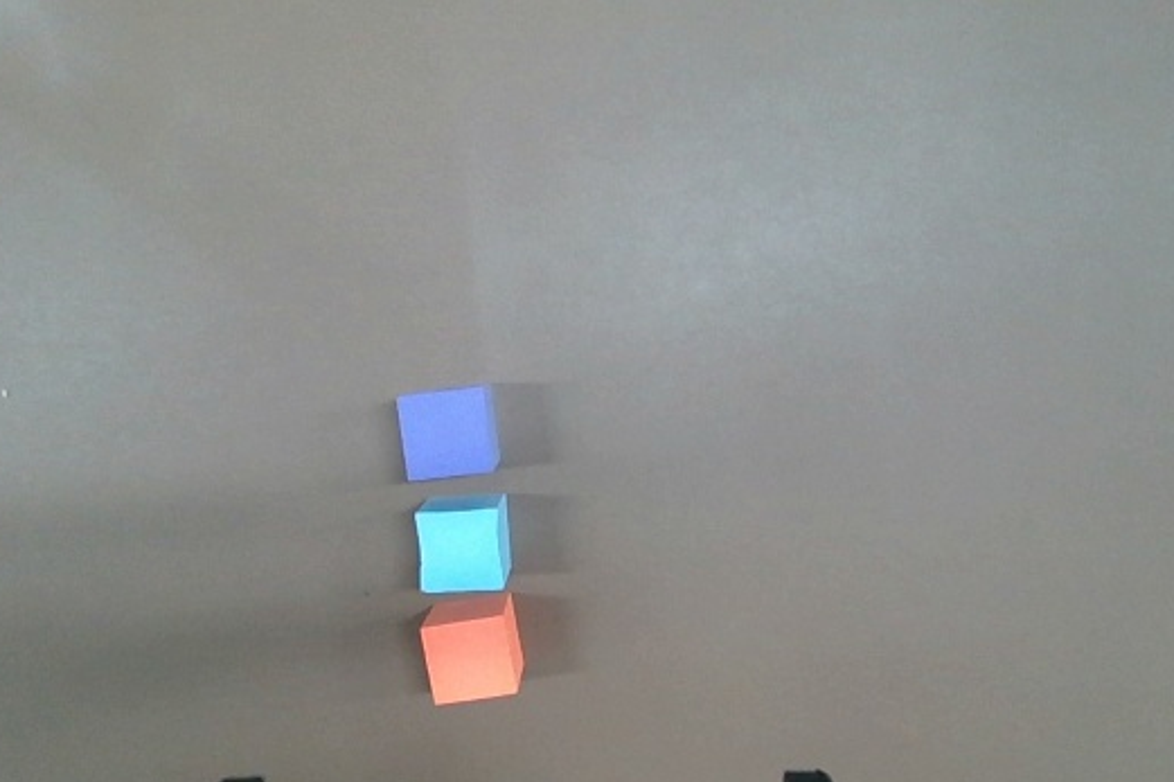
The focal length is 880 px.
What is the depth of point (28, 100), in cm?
63.4
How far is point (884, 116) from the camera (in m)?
0.626
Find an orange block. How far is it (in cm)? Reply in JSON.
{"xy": [472, 634], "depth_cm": 63.2}
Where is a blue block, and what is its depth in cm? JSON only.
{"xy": [447, 427], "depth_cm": 60.7}
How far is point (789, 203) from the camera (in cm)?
63.8
